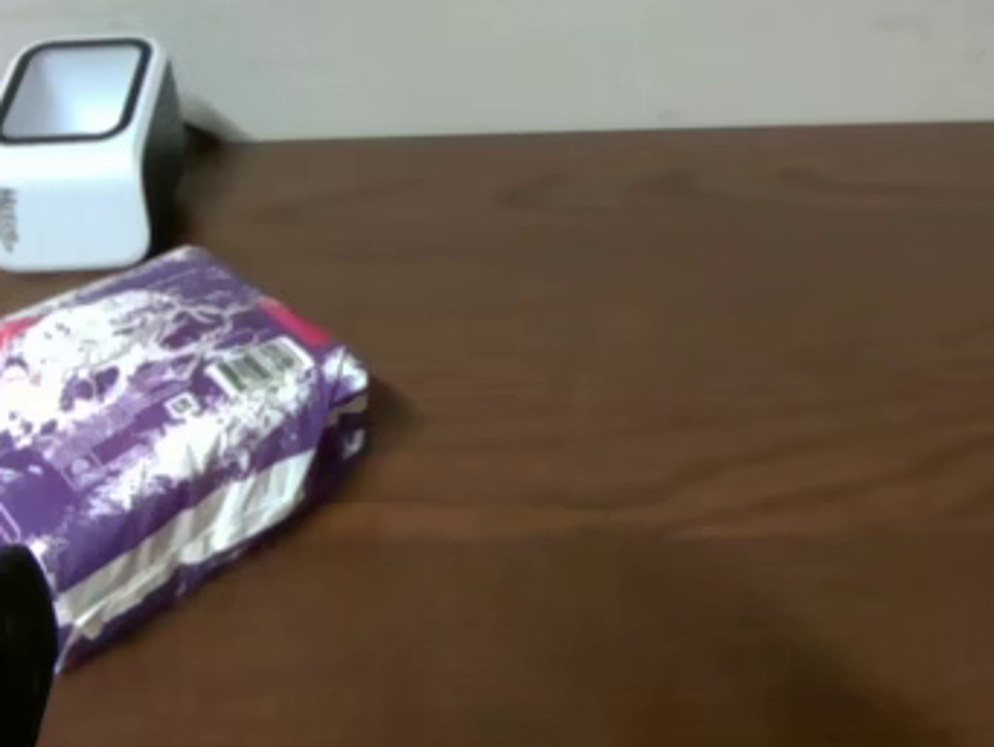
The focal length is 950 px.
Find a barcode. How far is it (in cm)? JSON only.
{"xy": [268, 364], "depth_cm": 30.8}
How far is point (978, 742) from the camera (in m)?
0.250
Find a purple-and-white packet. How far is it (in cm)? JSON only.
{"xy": [126, 422], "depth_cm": 28.1}
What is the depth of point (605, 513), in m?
0.325
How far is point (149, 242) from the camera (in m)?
0.470
